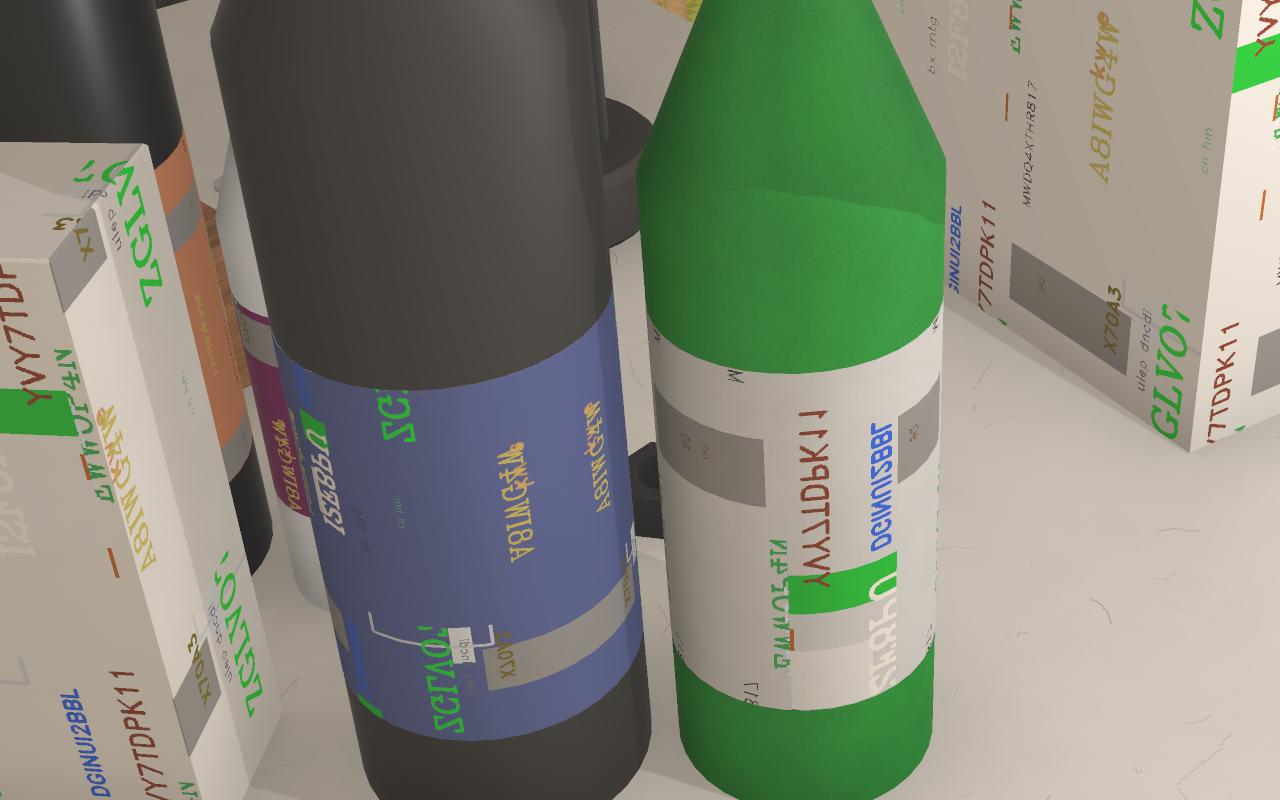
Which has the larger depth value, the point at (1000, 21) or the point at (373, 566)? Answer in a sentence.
The point at (1000, 21) is further.
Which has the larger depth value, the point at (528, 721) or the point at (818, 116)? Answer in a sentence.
The point at (528, 721) is further.
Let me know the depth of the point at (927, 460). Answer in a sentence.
Its depth is about 48.9 cm.
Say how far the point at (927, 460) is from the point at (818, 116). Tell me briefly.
Straight line: 10.7 cm.
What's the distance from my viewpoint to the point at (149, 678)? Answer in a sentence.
Its depth is about 50.1 cm.
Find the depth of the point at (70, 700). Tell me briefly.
51.1 cm, roughly.
